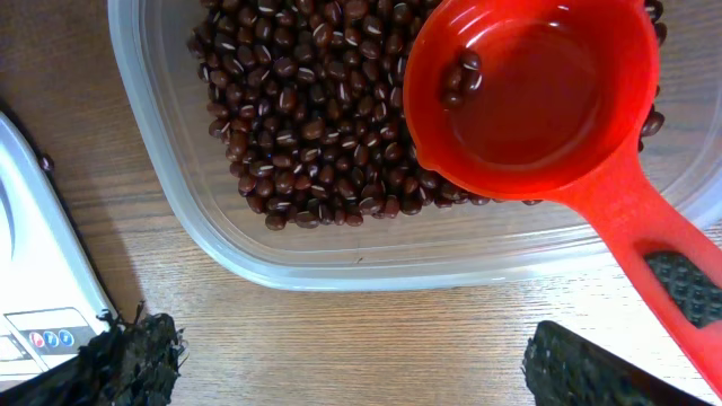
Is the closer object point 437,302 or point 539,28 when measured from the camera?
point 539,28

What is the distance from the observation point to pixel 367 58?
12.2 centimetres

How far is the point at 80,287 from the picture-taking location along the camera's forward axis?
0.726 feet

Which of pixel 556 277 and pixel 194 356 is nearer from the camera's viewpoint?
pixel 556 277

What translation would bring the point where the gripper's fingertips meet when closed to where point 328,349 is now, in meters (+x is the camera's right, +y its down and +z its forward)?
(-0.017, 0.053, 0.123)

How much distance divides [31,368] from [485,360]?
316 millimetres

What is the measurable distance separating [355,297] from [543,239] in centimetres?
9.9

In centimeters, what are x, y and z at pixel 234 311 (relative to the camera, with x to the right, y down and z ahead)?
(-7.6, 6.8, 22.6)

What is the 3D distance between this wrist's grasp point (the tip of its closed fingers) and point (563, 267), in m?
0.058

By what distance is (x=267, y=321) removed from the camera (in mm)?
222

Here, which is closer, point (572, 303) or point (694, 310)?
point (694, 310)

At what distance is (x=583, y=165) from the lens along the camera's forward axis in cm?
9.3

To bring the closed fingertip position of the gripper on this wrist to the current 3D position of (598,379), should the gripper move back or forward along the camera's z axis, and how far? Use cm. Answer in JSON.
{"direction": "back", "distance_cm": 2.6}

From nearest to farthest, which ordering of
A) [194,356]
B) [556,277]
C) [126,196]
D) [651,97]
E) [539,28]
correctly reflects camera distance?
[651,97] → [539,28] → [556,277] → [126,196] → [194,356]

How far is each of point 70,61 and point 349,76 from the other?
172mm

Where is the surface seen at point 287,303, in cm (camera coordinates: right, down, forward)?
(-4.1, 6.0, 21.4)

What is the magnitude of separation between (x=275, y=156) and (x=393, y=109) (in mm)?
44

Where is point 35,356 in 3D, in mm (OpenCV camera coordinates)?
(-229, 110, 257)

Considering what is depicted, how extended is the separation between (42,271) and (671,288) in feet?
0.976

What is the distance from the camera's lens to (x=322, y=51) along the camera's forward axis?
0.124m

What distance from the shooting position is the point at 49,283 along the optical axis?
0.730ft

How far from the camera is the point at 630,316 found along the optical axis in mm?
172

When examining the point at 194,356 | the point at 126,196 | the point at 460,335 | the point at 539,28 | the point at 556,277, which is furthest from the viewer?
the point at 194,356

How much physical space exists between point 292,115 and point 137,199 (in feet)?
0.465

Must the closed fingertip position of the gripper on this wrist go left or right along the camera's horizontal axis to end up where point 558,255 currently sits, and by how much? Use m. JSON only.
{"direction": "right", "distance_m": 0.055}

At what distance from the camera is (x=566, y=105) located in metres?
0.107

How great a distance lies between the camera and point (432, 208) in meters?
0.177
